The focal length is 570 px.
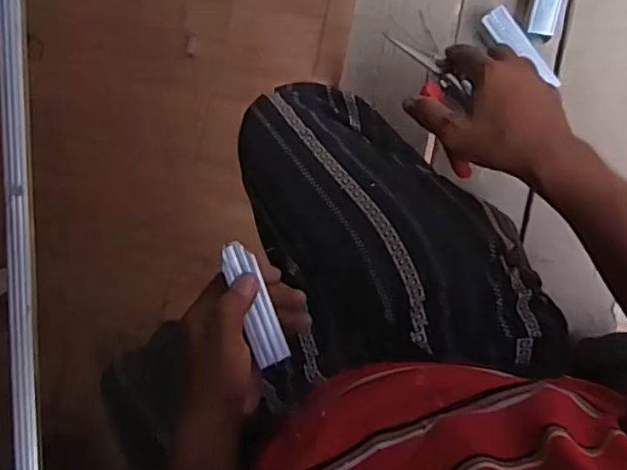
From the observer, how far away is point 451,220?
54.2 cm

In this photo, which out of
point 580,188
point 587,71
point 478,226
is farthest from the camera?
point 587,71

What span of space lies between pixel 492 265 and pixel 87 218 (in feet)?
7.343

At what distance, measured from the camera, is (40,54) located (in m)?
2.163

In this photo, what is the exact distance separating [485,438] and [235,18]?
2142mm

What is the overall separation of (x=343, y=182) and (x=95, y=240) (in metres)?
2.168

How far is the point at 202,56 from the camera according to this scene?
226.9 centimetres

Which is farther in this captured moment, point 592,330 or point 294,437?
point 592,330

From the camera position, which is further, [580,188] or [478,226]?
[478,226]

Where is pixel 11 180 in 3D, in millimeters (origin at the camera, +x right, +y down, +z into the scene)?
(-386, -70, 704)

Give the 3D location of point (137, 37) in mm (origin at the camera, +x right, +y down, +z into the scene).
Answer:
(-740, -830, 2331)

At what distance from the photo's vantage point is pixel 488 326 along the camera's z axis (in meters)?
0.506

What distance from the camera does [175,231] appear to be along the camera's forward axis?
255.3 cm

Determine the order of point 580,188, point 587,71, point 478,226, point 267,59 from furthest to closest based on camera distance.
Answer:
point 267,59
point 587,71
point 478,226
point 580,188

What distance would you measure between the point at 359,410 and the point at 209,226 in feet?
7.148

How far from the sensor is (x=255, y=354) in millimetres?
466

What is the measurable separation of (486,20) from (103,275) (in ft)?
7.331

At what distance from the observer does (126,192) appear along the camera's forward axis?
248.6 centimetres

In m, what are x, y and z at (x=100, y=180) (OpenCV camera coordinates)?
(-0.934, -0.236, 2.430)

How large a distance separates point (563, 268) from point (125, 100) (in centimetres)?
211.7

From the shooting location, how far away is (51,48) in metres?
2.199

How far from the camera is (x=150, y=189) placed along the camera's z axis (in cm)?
250.1
